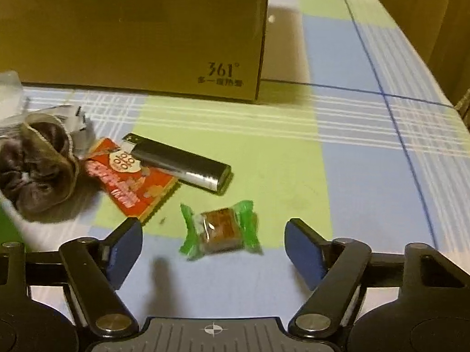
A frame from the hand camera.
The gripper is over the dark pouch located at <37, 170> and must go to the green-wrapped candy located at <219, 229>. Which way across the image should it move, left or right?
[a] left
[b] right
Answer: [b] right
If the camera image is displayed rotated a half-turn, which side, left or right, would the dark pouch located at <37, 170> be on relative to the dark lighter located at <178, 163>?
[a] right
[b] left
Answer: [a] right
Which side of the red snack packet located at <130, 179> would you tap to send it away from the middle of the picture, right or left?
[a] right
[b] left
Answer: [a] right
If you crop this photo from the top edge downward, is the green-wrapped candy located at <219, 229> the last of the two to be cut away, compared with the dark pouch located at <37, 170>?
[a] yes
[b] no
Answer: [a] yes
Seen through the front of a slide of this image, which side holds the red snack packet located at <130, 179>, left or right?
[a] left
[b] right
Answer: [a] left
